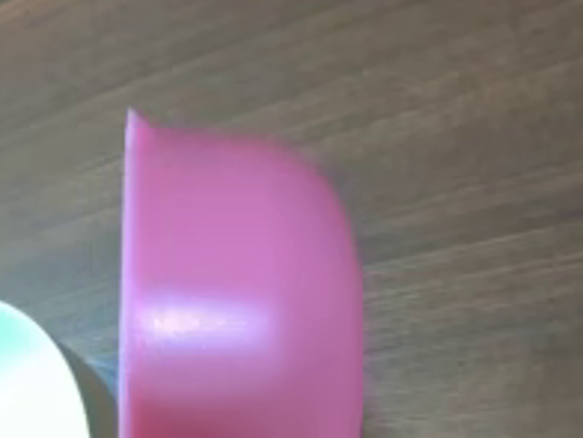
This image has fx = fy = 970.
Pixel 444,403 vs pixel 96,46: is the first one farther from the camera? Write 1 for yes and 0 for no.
0
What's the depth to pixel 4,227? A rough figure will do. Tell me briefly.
That's 54 centimeters.
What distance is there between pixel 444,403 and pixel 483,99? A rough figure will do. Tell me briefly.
That's roughly 13 centimeters.
